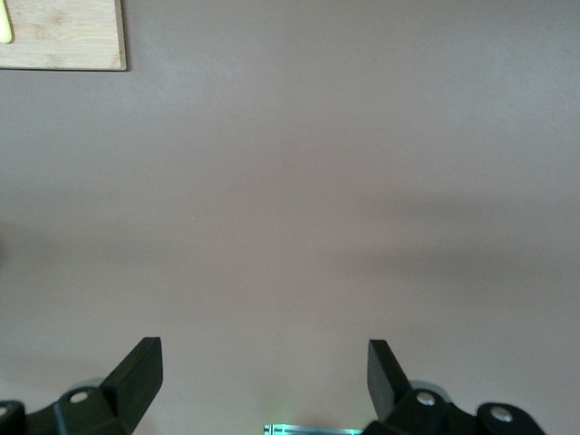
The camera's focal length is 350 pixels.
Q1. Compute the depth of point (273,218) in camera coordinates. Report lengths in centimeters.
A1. 55.9 centimeters.

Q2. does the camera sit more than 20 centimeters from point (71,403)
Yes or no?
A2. No.

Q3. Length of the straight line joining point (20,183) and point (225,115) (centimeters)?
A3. 35.8 centimeters.

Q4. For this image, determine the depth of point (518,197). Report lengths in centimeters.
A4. 52.9 centimeters.

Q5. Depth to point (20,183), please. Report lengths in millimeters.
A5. 564 millimeters.

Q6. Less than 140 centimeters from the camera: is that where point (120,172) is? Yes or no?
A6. Yes.

